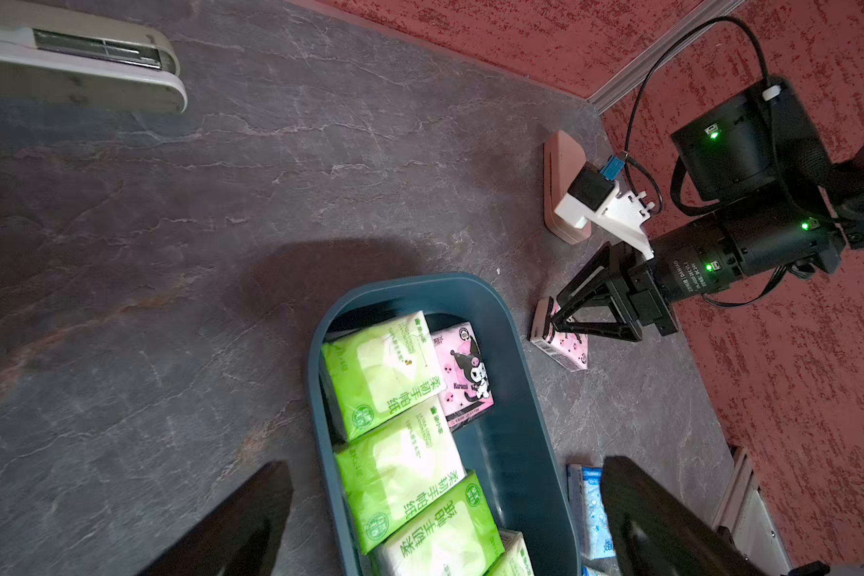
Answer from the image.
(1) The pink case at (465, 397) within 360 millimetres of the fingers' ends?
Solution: yes
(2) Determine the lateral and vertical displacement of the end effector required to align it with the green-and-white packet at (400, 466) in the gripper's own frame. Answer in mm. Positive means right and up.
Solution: -27, -84
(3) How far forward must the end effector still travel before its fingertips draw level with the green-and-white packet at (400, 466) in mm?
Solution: 64
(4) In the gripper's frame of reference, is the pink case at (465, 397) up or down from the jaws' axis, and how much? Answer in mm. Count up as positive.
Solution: -103
